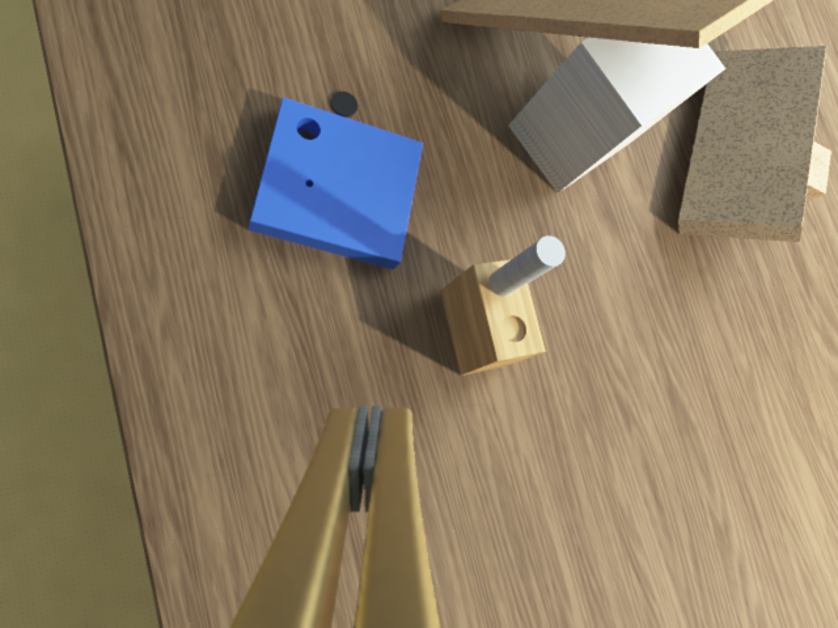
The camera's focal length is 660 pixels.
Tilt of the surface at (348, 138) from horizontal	0 deg
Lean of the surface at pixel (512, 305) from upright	90 deg
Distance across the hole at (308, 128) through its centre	16 mm
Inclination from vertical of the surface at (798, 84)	48 deg
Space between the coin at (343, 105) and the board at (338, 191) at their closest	10 mm
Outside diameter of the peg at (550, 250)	17 mm
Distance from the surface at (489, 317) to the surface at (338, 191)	131 mm
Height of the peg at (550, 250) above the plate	62 mm
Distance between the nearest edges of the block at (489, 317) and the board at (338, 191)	36 mm
